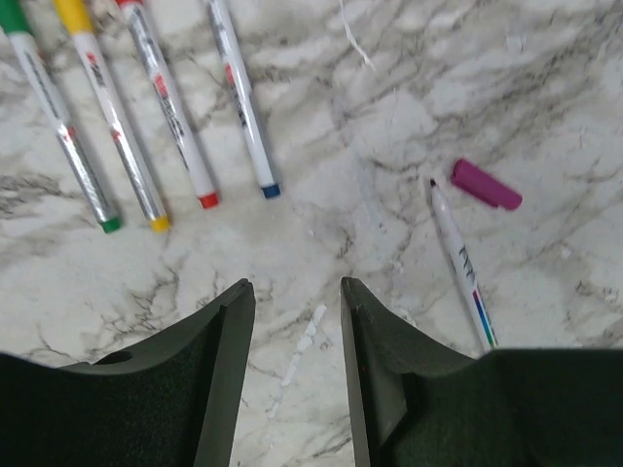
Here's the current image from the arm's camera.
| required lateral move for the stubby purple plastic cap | Right. |
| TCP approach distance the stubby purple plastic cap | 2.7 inches. |
